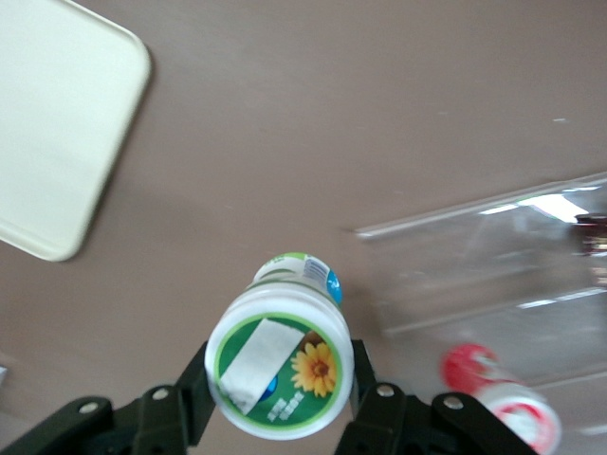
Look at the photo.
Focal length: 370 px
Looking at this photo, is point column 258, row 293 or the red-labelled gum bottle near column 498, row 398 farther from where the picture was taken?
The red-labelled gum bottle near column 498, row 398
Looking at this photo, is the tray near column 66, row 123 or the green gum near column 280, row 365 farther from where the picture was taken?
The tray
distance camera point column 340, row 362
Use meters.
0.128 meters
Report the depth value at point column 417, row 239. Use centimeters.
40.6 centimeters
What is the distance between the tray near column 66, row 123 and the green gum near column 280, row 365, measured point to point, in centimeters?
40.1 centimeters
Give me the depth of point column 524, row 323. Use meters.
0.417 meters
